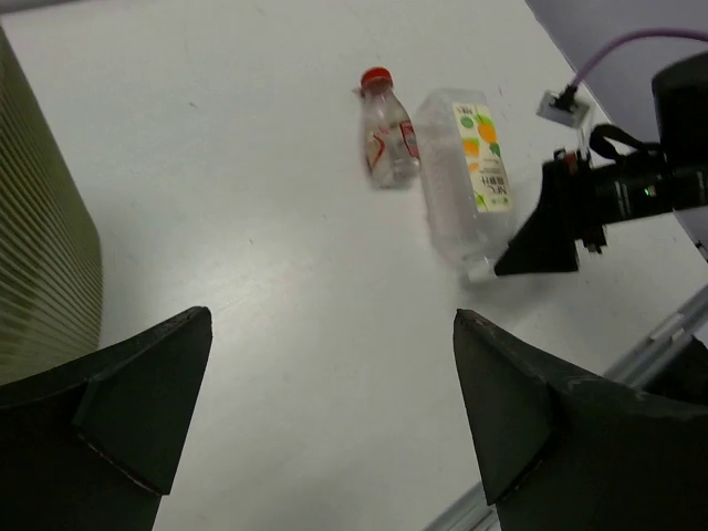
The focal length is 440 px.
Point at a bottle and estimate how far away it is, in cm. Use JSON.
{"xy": [389, 135], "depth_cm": 50.7}
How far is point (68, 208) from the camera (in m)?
0.293
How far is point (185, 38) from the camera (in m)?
0.521
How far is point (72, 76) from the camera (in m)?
0.468
